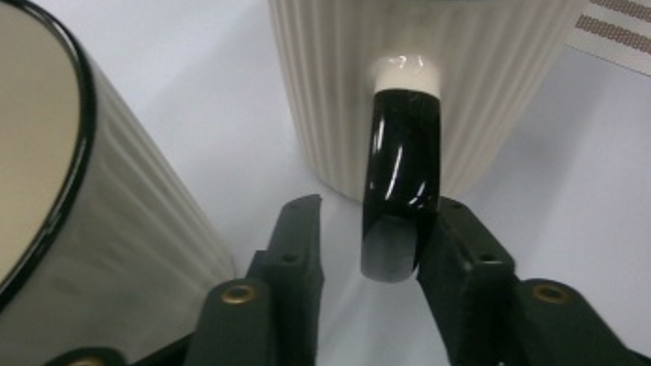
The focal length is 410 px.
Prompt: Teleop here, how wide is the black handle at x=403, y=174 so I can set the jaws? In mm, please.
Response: That'd be about 13 millimeters.

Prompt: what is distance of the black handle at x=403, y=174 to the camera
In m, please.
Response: Close to 0.07 meters.

